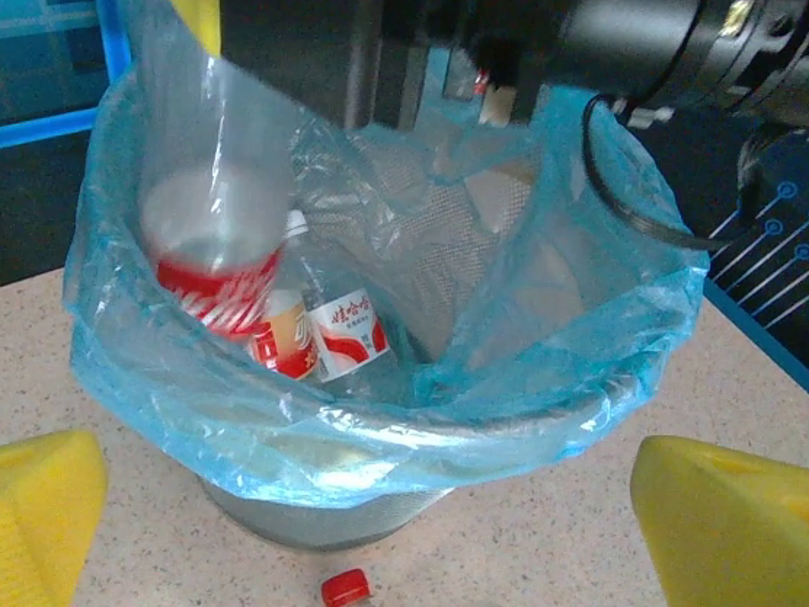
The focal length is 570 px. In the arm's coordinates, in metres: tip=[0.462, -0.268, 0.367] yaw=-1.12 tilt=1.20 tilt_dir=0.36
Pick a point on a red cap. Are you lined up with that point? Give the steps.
Red cap: at (345, 587)
Spot straight below the gripper: below the image
Error right in the image ≈ 0.054 m
Error up in the image ≈ 0.042 m
Image right, in the arm's axes = (cos(yaw), sin(yaw)) = (cos(-1.12), sin(-1.12)) = (0.436, -0.900)
Image up, in the arm's axes = (-sin(yaw), cos(yaw)) = (0.900, 0.436)
Move = error right * image right + error up * image up = 0.054 * (0.436, -0.900) + 0.042 * (0.900, 0.436) = (0.061, -0.030) m
Target = tip + move = (0.462, -0.268) + (0.061, -0.030) = (0.523, -0.298) m
Length of the move = sqrt(0.061^2 + (-0.030)^2) = 0.068 m
Lined up (within 0.02 m)? 0.068 >= 0.02, so no
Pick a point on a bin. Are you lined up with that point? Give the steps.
Bin: at (373, 421)
Spot straight below the gripper: below the image
Error right in the image ≈ 0.017 m
Error up in the image ≈ 0.040 m
Image right, in the arm's axes = (cos(yaw), sin(yaw)) = (cos(-1.12), sin(-1.12)) = (0.436, -0.900)
Image up, in the arm's axes = (-sin(yaw), cos(yaw)) = (0.900, 0.436)
Move = error right * image right + error up * image up = 0.017 * (0.436, -0.900) + 0.040 * (0.900, 0.436) = (0.043, 0.002) m
Target = tip + move = (0.462, -0.268) + (0.043, 0.002) = (0.505, -0.266) m
Length of the move = sqrt(0.043^2 + 0.002^2) = 0.043 m
Lined up (within 0.02 m)? 0.043 >= 0.02, so no
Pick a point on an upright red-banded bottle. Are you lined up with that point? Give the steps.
Upright red-banded bottle: at (205, 251)
Spot straight below the gripper: below the image
Error right in the image ≈ -0.044 m
Error up in the image ≈ 0.100 m
Image right, in the arm's axes = (cos(yaw), sin(yaw)) = (cos(-1.12), sin(-1.12)) = (0.436, -0.900)
Image up, in the arm's axes = (-sin(yaw), cos(yaw)) = (0.900, 0.436)
Move = error right * image right + error up * image up = -0.044 * (0.436, -0.900) + 0.100 * (0.900, 0.436) = (0.071, 0.083) m
Target = tip + move = (0.462, -0.268) + (0.071, 0.083) = (0.533, -0.185) m
Length of the move = sqrt(0.071^2 + 0.083^2) = 0.109 m
Lined up (within 0.02 m)? 0.109 >= 0.02, so no
